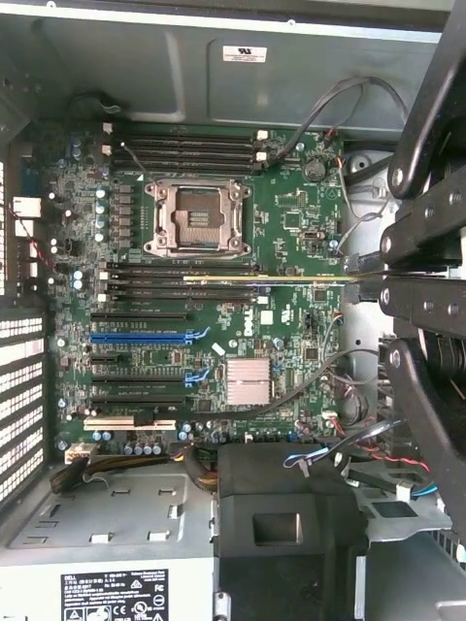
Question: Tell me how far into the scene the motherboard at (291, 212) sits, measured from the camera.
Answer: 380 mm.

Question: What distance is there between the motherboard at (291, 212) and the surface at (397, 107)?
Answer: 129 mm.

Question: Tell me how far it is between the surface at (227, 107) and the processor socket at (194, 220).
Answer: 105 mm.

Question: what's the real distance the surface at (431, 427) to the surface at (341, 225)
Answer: 325 mm.

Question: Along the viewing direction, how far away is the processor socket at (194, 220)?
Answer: 370 mm.

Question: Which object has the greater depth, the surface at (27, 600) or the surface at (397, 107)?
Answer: The surface at (397, 107).

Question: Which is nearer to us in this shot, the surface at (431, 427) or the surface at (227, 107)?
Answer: The surface at (431, 427).

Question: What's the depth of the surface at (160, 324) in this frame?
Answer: 373 mm.

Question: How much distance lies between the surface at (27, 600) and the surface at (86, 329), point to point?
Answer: 211 mm.

